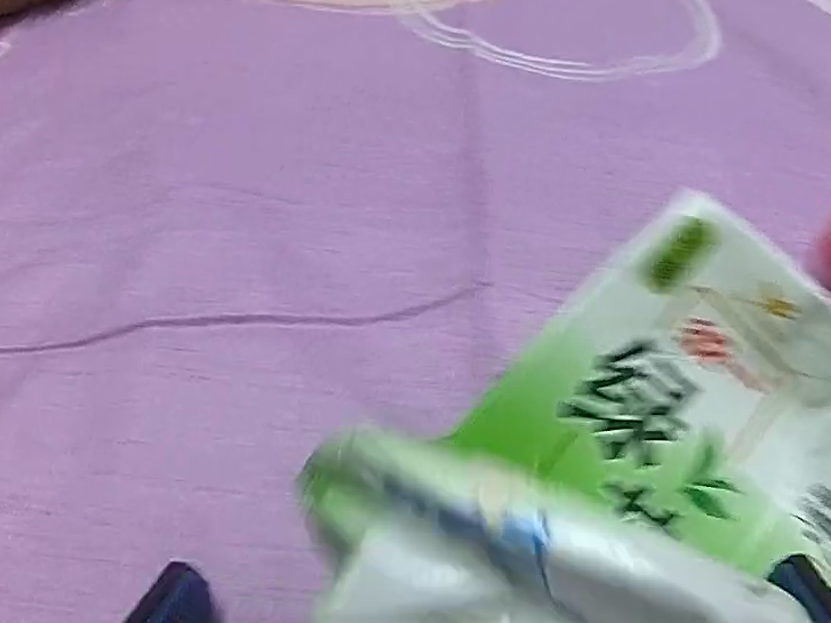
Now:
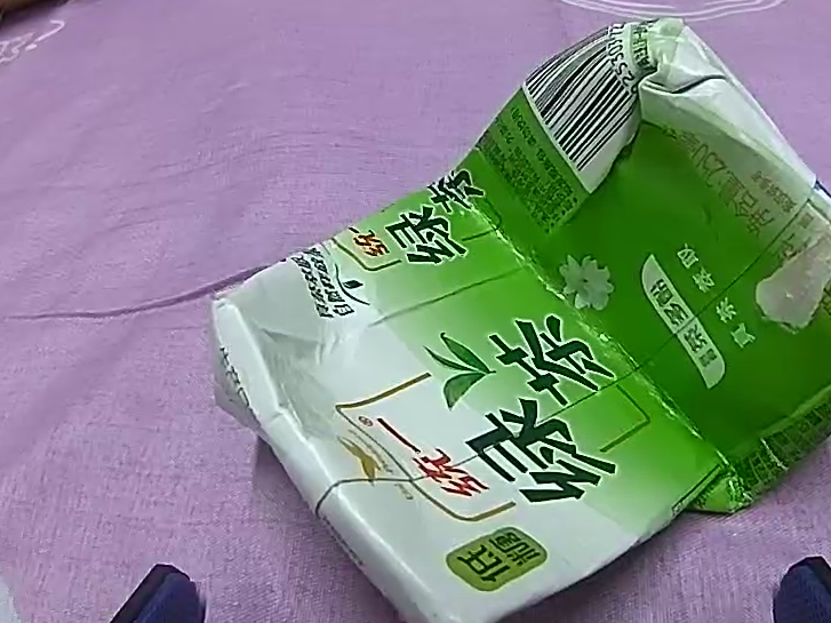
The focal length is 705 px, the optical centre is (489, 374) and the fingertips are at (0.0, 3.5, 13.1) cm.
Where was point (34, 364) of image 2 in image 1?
out of view
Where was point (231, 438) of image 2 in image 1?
[98, 483]
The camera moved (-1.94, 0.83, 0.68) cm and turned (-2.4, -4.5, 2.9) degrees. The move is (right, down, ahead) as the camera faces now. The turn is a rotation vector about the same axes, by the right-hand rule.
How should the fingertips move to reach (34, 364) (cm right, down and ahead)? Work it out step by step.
In image 1: out of view, so can't triangulate
Depth by eye: about 14.3 cm
Right of the camera: about -10.9 cm
Down from the camera: about -0.3 cm
From the fingertips = (right, down, depth) - fingertips = (-10.9, -0.3, 14.3) - (0.0, 3.5, 13.1) = (-10.9, -3.8, 1.2) cm
Is that point where the fingertips would close? no
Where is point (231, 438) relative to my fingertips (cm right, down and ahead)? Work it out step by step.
In image 1: (98, 483)
Lens distortion: too large to triangulate
Depth by eye: about 13.1 cm
Right of the camera: about -5.0 cm
Down from the camera: about 1.2 cm
From the fingertips = (right, down, depth) - fingertips = (-5.0, 1.2, 13.1) - (0.0, 3.5, 13.1) = (-5.0, -2.3, 0.0) cm
Is that point where the fingertips would close? no
